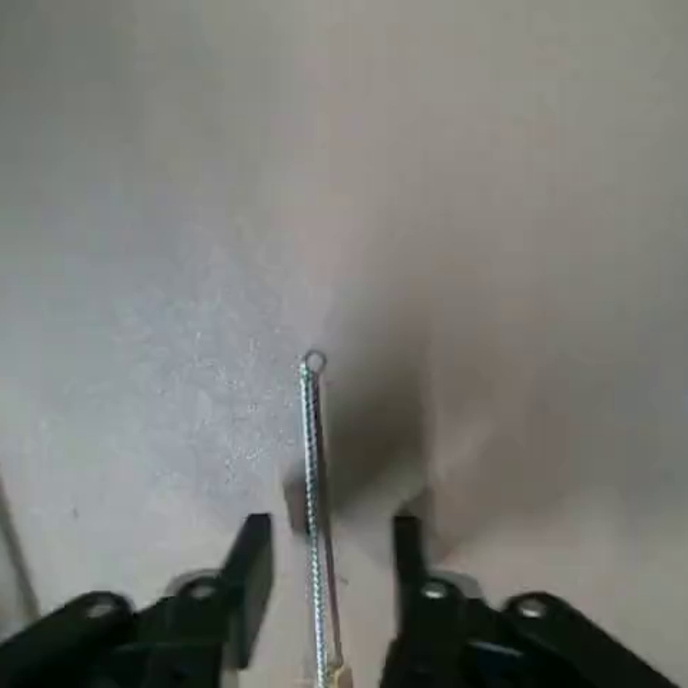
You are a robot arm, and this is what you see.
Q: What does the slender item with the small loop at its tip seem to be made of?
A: It seems to be made of shiny, silvery metal.
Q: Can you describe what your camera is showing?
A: Two black gripper fingers are open on either side of a thin silvery rod-like object with a loop at its end, against a plain greyish-beige surface with soft shadows.
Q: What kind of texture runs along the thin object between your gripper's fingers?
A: It has a ridged, twisted-looking texture along its length.
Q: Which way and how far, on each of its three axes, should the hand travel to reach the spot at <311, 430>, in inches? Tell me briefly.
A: 0.2 in left, 1.2 in up and 0.1 in forward, gripper frame.
